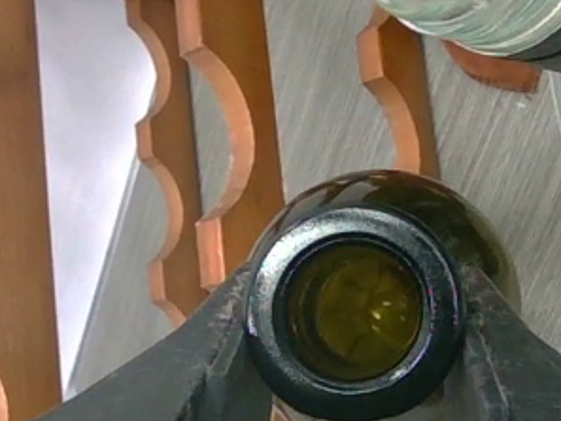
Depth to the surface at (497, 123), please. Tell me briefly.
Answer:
Estimated at 15.9 inches.
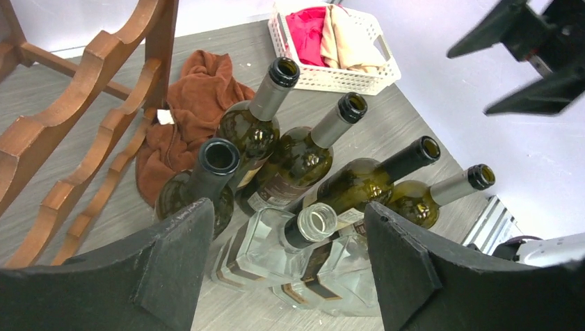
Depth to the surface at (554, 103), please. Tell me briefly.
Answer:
Estimated at 12.4 inches.
